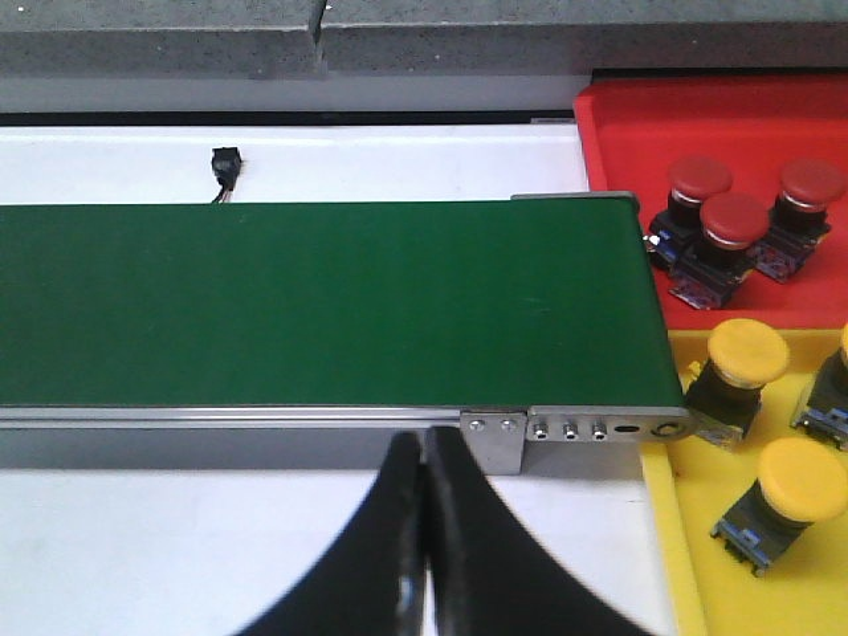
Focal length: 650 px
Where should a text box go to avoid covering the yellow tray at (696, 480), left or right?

left

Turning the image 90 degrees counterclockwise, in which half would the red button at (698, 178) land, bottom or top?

top

